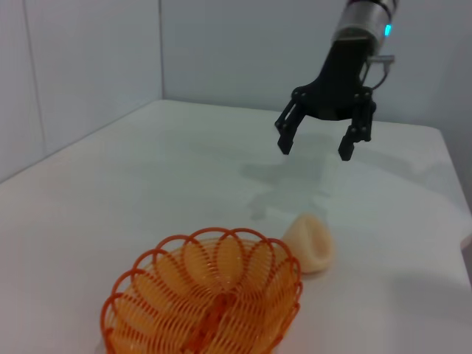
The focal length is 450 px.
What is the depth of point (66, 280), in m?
0.41
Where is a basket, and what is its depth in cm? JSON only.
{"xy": [203, 294], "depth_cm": 37.3}
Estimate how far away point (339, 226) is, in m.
0.51
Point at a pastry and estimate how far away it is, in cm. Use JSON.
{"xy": [310, 242], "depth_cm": 41.7}
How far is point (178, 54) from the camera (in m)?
0.91
